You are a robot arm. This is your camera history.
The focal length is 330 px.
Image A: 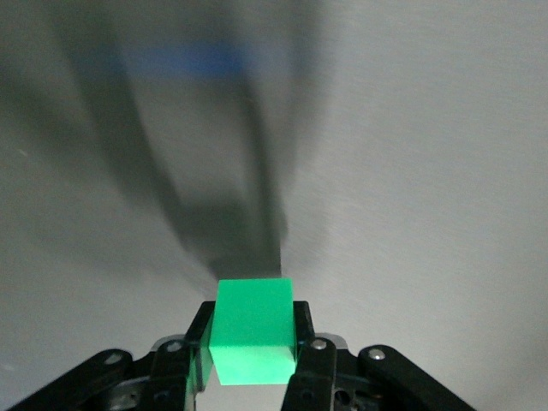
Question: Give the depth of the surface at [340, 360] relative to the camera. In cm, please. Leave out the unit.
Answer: 11.6

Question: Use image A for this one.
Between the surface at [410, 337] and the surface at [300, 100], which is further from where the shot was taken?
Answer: surface at [410, 337]

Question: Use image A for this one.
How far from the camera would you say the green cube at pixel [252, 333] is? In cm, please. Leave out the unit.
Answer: 13.5

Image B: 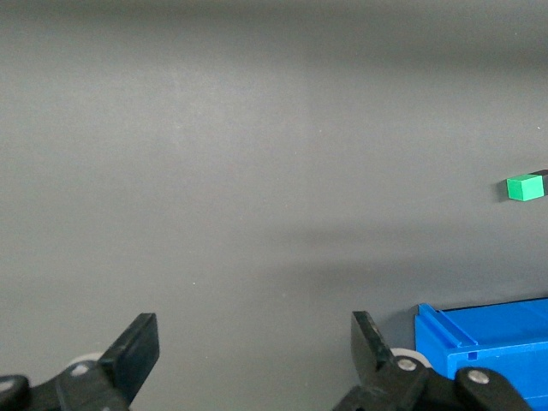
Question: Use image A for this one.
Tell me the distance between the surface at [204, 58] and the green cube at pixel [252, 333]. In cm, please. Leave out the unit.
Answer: 10.4

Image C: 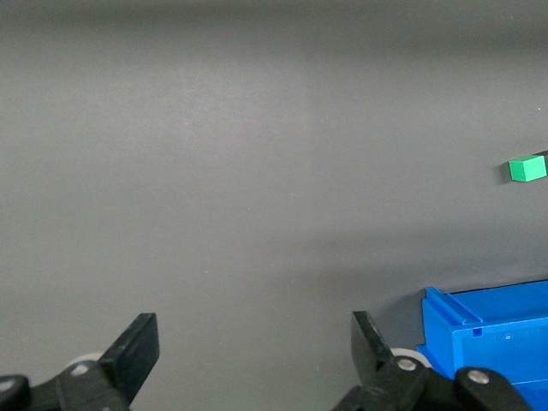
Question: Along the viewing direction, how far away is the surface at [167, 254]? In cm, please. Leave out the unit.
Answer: 60.6

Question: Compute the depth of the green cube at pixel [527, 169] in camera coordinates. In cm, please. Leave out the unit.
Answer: 54.3

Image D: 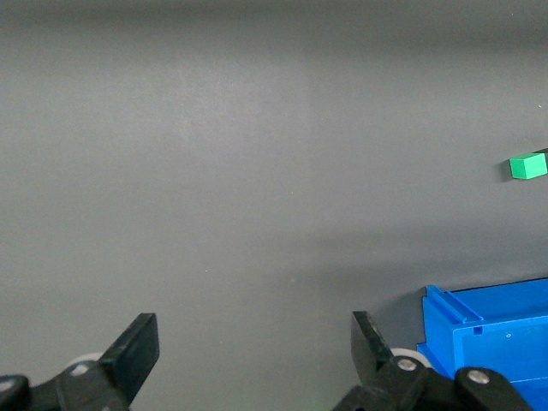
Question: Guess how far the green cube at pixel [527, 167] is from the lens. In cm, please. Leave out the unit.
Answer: 54.1

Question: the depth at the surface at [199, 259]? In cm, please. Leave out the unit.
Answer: 60.6

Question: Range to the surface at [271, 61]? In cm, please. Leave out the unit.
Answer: 54.7

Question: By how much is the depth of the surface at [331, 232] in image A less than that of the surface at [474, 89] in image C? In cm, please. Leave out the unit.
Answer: 39.6

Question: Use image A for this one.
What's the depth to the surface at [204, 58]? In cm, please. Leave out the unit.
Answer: 10.7

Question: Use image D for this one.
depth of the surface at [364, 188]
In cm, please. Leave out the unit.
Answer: 58.4

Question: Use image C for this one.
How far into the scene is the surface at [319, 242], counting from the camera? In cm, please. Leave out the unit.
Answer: 60.2

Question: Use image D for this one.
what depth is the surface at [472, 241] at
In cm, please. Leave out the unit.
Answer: 59.9

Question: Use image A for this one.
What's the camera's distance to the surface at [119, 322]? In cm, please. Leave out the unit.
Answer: 19.7

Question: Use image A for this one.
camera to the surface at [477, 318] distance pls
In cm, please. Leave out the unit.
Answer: 21.8

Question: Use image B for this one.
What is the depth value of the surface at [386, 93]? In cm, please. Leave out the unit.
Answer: 53.7

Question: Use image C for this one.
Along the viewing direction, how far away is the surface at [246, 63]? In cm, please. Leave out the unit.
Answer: 55.1

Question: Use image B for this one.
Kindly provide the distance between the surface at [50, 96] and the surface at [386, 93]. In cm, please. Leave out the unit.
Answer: 53.6

